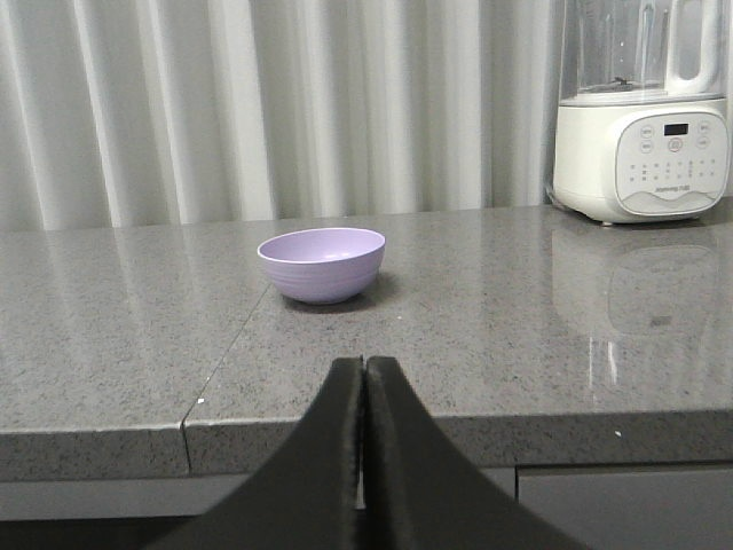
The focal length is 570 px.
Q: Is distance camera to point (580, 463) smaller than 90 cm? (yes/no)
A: yes
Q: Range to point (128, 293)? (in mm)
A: 649 mm
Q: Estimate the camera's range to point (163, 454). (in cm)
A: 38.8 cm
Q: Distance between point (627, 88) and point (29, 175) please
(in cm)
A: 102.0 cm
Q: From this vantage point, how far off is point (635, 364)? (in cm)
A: 41.9 cm
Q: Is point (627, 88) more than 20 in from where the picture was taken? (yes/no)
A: yes
